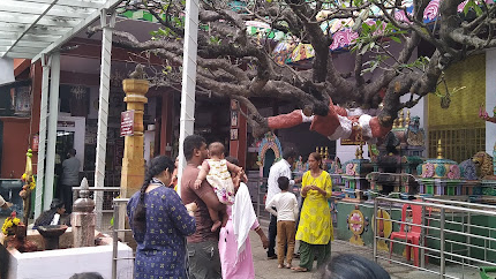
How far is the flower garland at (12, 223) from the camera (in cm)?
641.4
